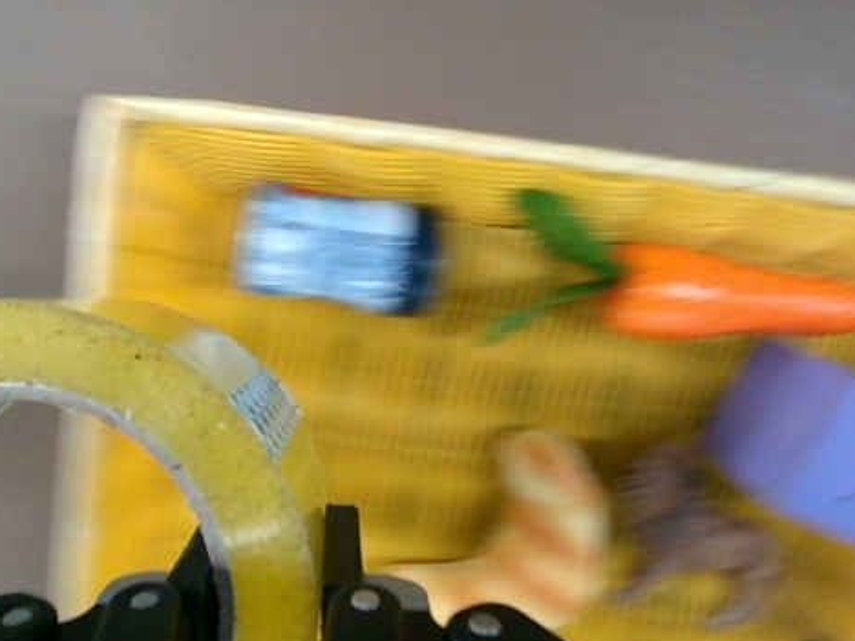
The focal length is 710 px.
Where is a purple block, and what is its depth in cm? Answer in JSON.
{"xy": [823, 444], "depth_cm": 27.6}
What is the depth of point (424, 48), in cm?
31.2
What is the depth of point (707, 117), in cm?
31.5
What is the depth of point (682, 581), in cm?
34.9
